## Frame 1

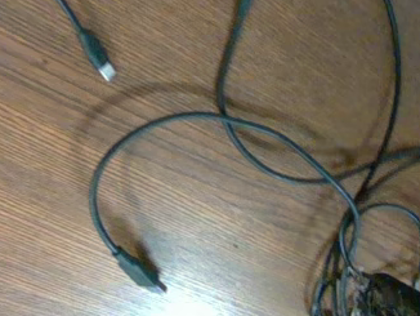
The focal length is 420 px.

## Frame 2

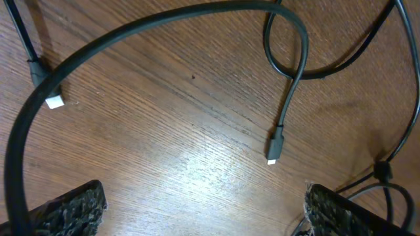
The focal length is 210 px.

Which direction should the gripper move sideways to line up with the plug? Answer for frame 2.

right

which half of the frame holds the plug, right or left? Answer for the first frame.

left

